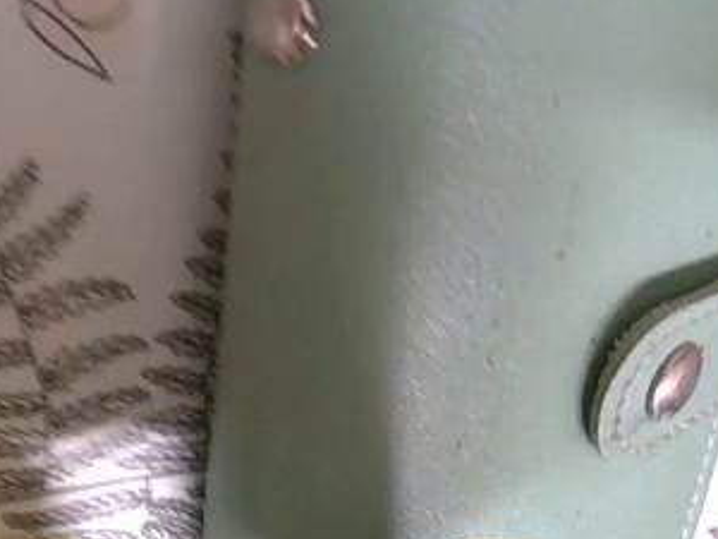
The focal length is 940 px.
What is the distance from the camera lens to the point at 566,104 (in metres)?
0.09

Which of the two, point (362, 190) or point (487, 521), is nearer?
point (362, 190)

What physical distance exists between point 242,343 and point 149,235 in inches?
0.56

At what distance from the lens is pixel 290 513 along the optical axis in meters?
0.10

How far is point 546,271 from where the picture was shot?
98 mm

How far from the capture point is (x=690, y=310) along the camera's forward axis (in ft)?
0.36

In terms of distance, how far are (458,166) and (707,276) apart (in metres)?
0.04

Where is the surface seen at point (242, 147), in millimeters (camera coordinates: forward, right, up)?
(86, -11, 11)

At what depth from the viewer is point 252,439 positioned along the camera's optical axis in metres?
0.10

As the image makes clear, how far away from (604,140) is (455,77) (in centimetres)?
2.1

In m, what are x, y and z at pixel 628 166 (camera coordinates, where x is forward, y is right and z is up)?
(0.098, 0.027, 0.011)

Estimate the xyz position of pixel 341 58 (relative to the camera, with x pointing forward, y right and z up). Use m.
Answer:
(0.078, -0.002, 0.018)

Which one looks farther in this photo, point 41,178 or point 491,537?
point 491,537

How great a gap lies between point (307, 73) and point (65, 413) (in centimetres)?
4.2

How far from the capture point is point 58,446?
9.2 centimetres

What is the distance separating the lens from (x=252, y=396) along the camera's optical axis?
9.4cm

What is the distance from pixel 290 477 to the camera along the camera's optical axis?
0.10m

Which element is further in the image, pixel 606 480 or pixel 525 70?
pixel 606 480

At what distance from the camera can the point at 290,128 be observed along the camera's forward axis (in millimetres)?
82
